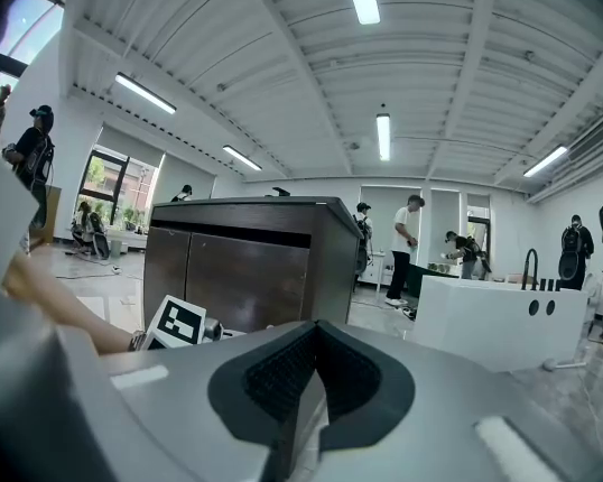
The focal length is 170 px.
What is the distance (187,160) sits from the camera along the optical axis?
401.7 centimetres

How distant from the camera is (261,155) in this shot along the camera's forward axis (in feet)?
12.755

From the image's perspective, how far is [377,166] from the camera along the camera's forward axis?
373.8 cm

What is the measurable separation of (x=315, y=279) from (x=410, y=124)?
327.6cm

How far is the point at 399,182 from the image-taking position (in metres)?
3.806

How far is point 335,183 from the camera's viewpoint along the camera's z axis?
14.752 ft

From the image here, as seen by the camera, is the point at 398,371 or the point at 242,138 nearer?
the point at 398,371

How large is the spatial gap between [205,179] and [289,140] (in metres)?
3.055

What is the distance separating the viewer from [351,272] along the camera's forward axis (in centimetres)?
60.1

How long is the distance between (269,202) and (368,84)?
260.8 centimetres

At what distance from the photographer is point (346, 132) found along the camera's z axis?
2814 millimetres

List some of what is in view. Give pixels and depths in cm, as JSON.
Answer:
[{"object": "cabinet", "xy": [247, 272], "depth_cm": 33.2}]

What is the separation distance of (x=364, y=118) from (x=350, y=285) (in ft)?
9.587

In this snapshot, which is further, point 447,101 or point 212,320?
point 447,101

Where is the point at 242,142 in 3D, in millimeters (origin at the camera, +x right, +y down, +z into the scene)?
(-1323, -2136, 3356)

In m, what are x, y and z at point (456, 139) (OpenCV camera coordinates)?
(2.726, -1.821, 2.027)

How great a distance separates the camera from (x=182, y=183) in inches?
164.83

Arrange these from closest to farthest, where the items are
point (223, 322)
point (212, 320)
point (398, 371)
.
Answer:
point (398, 371) < point (212, 320) < point (223, 322)
